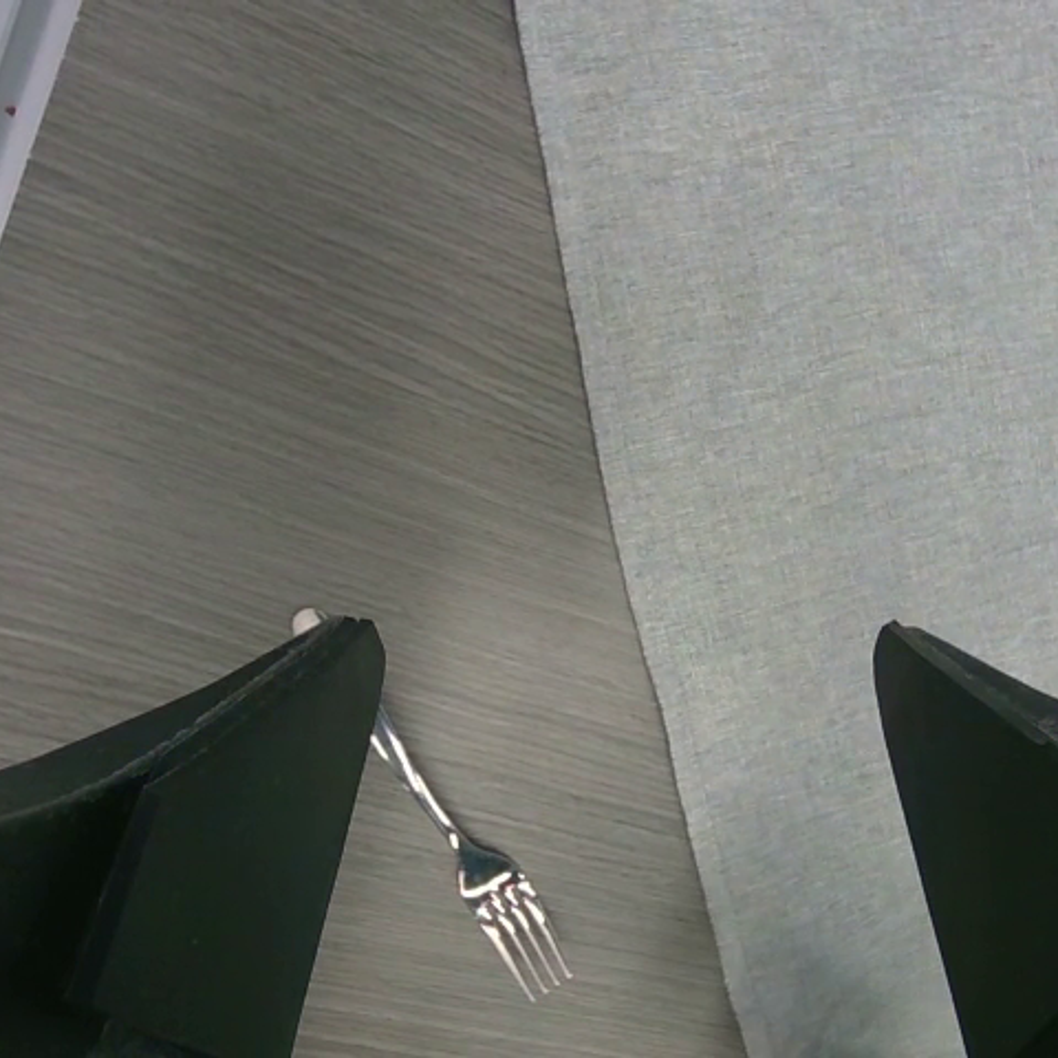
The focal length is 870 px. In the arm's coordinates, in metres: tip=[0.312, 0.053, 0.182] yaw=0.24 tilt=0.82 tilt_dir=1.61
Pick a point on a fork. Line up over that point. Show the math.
Fork: pixel (494, 887)
Spot straight below the gripper: (530, 549)
Error right in the picture ≈ -0.015 m
Error up in the picture ≈ -0.128 m
Picture right, in the arm's axes = (cos(yaw), sin(yaw)) = (cos(0.24), sin(0.24)) = (0.971, 0.238)
Picture up, in the arm's axes = (-sin(yaw), cos(yaw)) = (-0.238, 0.971)
Move = error right × picture right + error up × picture up = -0.015 × (0.971, 0.238) + (-0.128) × (-0.238, 0.971) = (0.016, -0.128) m
New position = tip + move = (0.312, 0.053) + (0.016, -0.128) = (0.328, -0.075) m
Length of the move = √(0.016² + (-0.128)²) = 0.129 m
Lined up already (within 0.02 m)? 0.129 ≥ 0.02, so no
